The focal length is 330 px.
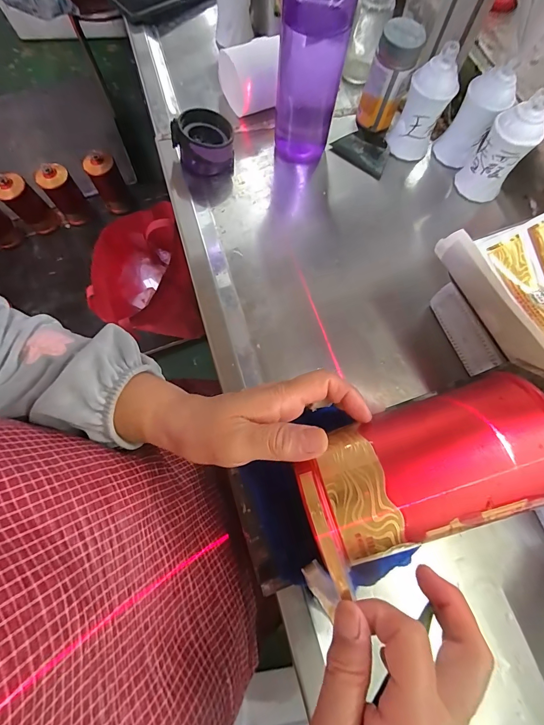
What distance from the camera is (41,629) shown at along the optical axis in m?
0.151

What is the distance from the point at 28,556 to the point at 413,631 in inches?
7.70

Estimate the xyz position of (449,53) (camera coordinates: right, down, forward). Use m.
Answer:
(0.197, -0.344, 0.350)

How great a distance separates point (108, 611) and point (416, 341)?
1.249ft

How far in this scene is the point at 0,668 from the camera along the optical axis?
0.131 m

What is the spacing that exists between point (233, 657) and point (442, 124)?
67.2 cm

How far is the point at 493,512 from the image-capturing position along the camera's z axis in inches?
7.86

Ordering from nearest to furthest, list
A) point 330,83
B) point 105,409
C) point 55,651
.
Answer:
point 55,651, point 105,409, point 330,83

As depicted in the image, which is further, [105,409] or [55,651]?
[105,409]

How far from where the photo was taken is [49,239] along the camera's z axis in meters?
1.064

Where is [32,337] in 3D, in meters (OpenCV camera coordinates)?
(-0.191, -0.021, 0.266)

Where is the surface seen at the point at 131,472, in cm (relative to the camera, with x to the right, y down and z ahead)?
(-10.4, 8.1, 25.1)

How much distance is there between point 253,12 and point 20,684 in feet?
2.594

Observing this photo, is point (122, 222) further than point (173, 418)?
Yes

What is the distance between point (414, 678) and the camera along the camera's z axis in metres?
0.162

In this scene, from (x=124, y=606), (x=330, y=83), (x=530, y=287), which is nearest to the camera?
(x=124, y=606)

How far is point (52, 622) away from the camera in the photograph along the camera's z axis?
156 millimetres

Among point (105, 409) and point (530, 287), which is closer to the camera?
point (105, 409)

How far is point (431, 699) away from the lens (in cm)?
16.1

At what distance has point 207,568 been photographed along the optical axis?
0.284 m

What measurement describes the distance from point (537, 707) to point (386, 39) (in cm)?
66.6

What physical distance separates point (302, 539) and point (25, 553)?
190mm

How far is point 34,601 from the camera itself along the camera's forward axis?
15.3 cm
